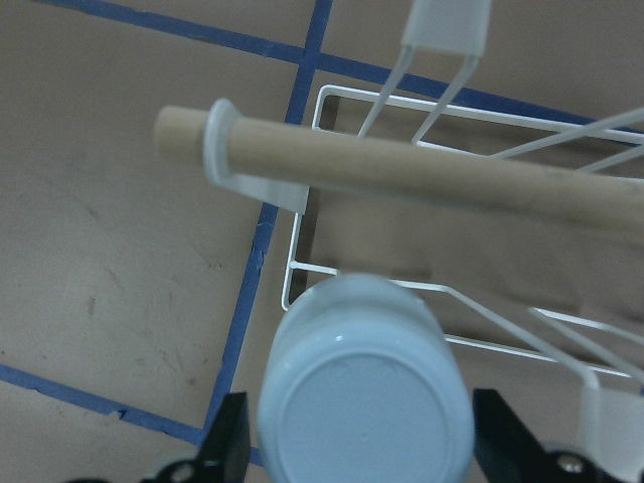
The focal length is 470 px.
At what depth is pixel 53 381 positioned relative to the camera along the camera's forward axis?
0.958 feet

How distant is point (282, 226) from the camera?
0.915 feet

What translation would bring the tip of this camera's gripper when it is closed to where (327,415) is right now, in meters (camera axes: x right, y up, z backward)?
(-0.011, 0.014, 0.039)

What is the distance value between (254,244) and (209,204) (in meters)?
0.036

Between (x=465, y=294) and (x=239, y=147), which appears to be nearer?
(x=239, y=147)

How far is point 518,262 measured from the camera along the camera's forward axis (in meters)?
0.267

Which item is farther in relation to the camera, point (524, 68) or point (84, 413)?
point (84, 413)

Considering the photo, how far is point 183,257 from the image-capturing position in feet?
0.933

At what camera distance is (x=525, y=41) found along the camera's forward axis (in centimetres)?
26.8

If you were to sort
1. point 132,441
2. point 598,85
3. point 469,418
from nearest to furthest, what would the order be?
point 469,418 < point 598,85 < point 132,441

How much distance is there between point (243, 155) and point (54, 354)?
10.20 inches

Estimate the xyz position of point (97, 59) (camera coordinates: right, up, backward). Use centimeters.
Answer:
(-14.4, 11.2, -29.0)

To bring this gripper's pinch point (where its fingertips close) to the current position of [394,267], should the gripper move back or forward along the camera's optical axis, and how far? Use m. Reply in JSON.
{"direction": "forward", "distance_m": 0.113}

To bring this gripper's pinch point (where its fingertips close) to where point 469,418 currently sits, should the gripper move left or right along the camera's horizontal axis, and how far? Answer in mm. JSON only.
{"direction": "right", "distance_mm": 27}

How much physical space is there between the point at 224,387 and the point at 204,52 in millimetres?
204

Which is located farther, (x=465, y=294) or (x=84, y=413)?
(x=84, y=413)

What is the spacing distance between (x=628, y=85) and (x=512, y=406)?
19.4 centimetres

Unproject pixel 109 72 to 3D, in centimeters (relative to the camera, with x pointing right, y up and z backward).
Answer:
(-13.6, 10.3, -28.9)

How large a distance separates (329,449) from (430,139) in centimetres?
19.7

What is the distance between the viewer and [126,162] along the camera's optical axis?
288 mm

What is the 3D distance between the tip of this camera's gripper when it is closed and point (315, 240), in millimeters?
132

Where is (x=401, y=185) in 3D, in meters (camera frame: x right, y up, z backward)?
(0.016, 0.012, -0.102)

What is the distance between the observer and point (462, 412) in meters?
0.122

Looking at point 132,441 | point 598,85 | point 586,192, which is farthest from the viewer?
point 132,441

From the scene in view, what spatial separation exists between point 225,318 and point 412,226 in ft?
0.408

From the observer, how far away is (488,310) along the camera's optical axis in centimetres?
26.8

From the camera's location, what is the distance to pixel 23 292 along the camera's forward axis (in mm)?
294
